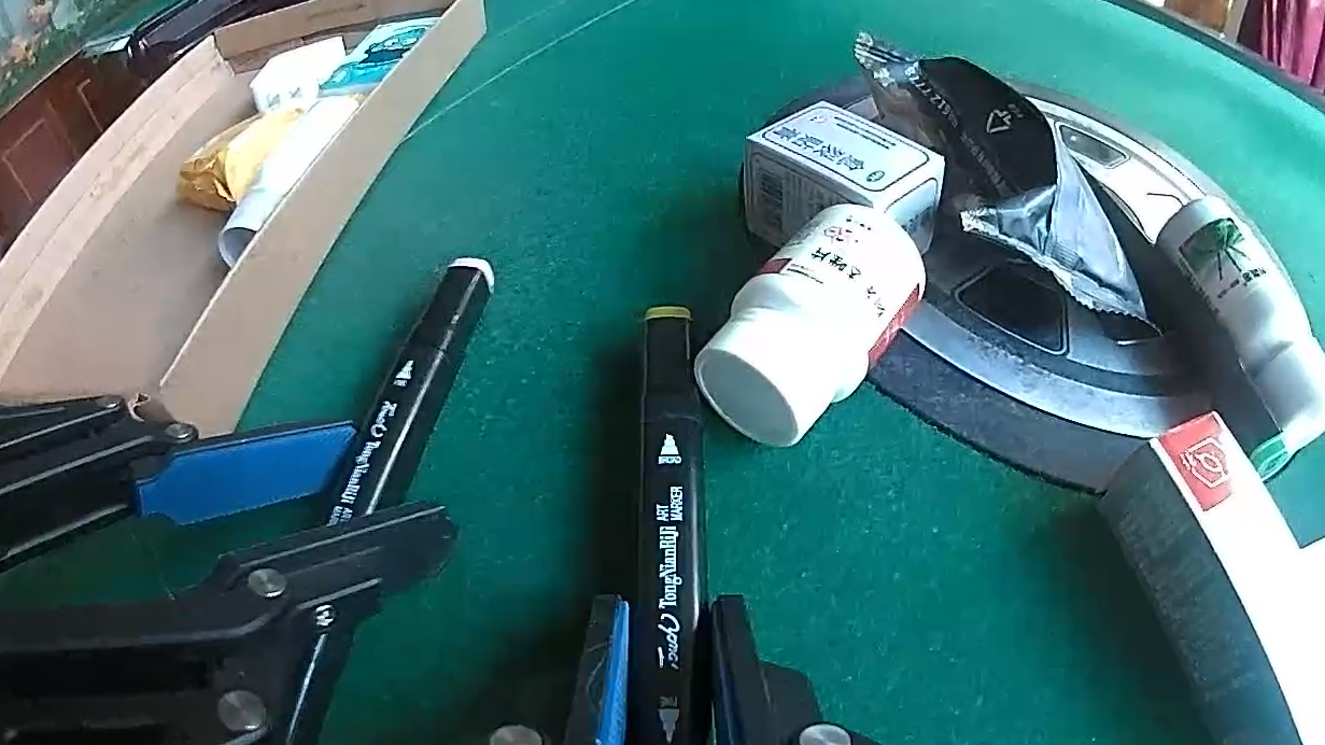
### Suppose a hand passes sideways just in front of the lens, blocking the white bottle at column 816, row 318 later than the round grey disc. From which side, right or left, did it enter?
right

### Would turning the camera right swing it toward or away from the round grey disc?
toward

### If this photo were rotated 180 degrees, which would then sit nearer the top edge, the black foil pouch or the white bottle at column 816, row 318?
the white bottle

